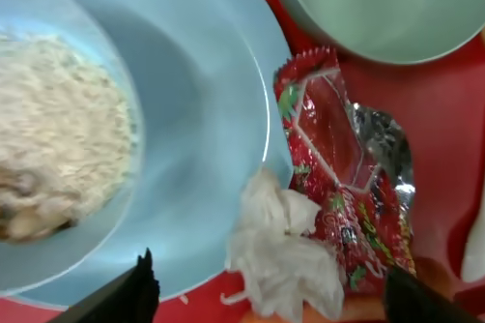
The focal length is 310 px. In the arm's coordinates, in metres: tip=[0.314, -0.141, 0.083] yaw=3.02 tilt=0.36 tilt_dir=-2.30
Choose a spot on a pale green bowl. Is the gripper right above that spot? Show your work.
Pale green bowl: at (399, 29)
Going straight down, the gripper lands at: (236, 206)
Error right in the picture ≈ 0.095 m
Error up in the picture ≈ 0.101 m
Picture right, in the arm's axes = (cos(yaw), sin(yaw)) = (cos(3.02), sin(3.02)) = (-0.993, 0.121)
Picture up, in the arm's axes = (-sin(yaw), cos(yaw)) = (-0.121, -0.993)
Move = error right * picture right + error up * picture up = 0.095 * (-0.993, 0.121) + 0.101 * (-0.121, -0.993) = (-0.107, -0.089) m
Target = tip + move = (0.314, -0.141) + (-0.107, -0.089) = (0.207, -0.230) m
Distance to move = sqrt((-0.107)^2 + (-0.089)^2) = 0.139 m
Lined up (within 0.02 m)? 0.139 >= 0.02, so no
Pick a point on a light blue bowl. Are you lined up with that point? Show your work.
Light blue bowl: at (4, 269)
Going straight down, the gripper lands at: (236, 206)
Error right in the picture ≈ -0.103 m
Error up in the picture ≈ -0.017 m
Picture right, in the arm's axes = (cos(yaw), sin(yaw)) = (cos(3.02), sin(3.02)) = (-0.993, 0.121)
Picture up, in the arm's axes = (-sin(yaw), cos(yaw)) = (-0.121, -0.993)
Move = error right * picture right + error up * picture up = -0.103 * (-0.993, 0.121) + (-0.017) * (-0.121, -0.993) = (0.104, 0.004) m
Target = tip + move = (0.314, -0.141) + (0.104, 0.004) = (0.418, -0.137) m
Distance to move = sqrt(0.104^2 + 0.004^2) = 0.104 m
Lined up (within 0.02 m)? 0.104 >= 0.02, so no
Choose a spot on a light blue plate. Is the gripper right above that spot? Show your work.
Light blue plate: at (202, 44)
Going straight down, the gripper lands at: (236, 206)
Error right in the picture ≈ -0.017 m
Error up in the picture ≈ 0.086 m
Picture right, in the arm's axes = (cos(yaw), sin(yaw)) = (cos(3.02), sin(3.02)) = (-0.993, 0.121)
Picture up, in the arm's axes = (-sin(yaw), cos(yaw)) = (-0.121, -0.993)
Move = error right * picture right + error up * picture up = -0.017 * (-0.993, 0.121) + 0.086 * (-0.121, -0.993) = (0.006, -0.087) m
Target = tip + move = (0.314, -0.141) + (0.006, -0.087) = (0.320, -0.228) m
Distance to move = sqrt(0.006^2 + (-0.087)^2) = 0.087 m
Lined up (within 0.02 m)? 0.087 >= 0.02, so no
